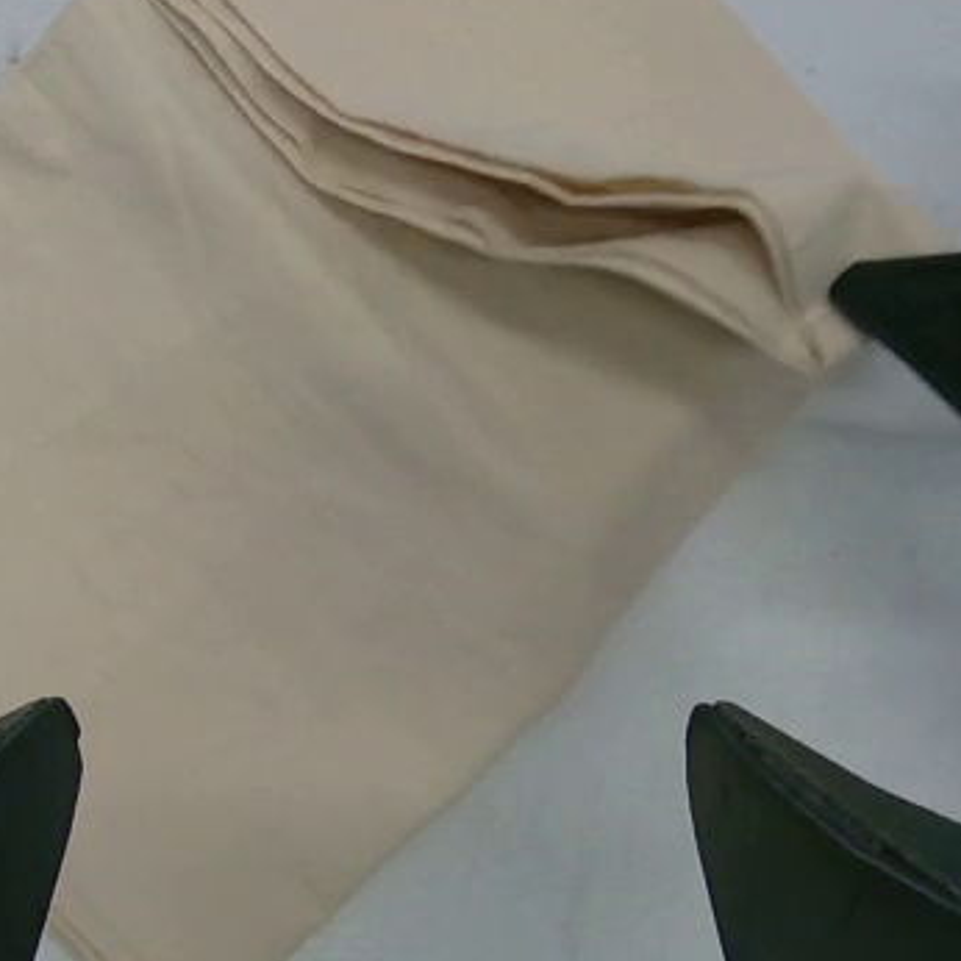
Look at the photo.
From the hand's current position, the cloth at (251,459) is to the left.
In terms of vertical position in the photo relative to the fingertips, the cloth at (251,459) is further up.
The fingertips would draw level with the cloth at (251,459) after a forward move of 217 mm.
